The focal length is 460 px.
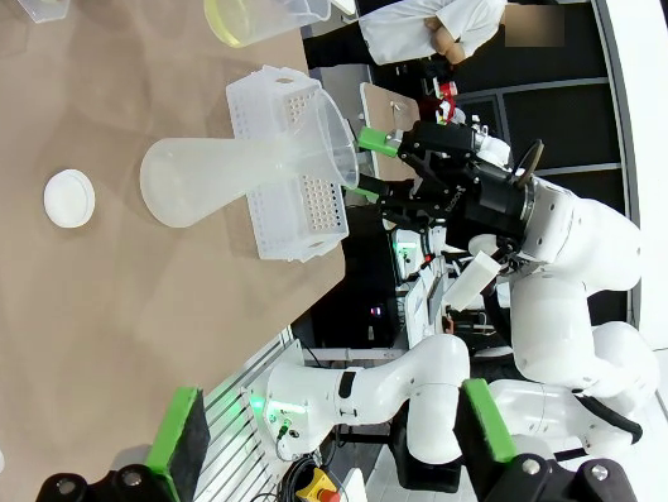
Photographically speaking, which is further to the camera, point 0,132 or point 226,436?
point 226,436

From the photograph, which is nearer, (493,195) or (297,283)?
(493,195)

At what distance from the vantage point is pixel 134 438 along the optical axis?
0.410 m

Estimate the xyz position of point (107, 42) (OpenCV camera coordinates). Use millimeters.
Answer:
(-245, -229, 422)

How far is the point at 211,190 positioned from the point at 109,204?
0.362ft

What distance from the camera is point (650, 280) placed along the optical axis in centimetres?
369.9

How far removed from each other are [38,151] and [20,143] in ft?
0.068

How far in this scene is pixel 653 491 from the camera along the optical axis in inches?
84.84

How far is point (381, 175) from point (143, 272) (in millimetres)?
1453

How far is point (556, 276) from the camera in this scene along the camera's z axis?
18.54 inches

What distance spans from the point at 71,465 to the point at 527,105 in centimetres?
464.5

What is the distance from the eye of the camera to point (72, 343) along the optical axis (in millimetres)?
360

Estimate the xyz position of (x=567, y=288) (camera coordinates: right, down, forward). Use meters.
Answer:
(0.263, 0.041, 0.468)

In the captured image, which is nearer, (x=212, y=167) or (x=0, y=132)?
(x=0, y=132)

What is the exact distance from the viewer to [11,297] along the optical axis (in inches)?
12.11

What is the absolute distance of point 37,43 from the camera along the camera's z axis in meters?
0.335

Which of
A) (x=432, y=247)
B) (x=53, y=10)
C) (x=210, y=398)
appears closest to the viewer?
(x=53, y=10)

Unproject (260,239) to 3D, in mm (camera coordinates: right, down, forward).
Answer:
(-108, -17, 672)

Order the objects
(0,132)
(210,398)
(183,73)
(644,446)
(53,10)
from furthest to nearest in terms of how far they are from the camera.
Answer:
(644,446) > (210,398) > (183,73) > (53,10) > (0,132)

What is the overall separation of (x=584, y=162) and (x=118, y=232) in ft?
14.839

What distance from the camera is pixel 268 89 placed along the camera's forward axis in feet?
2.002

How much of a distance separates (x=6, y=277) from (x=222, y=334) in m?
0.309

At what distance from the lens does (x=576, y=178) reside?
406.6cm
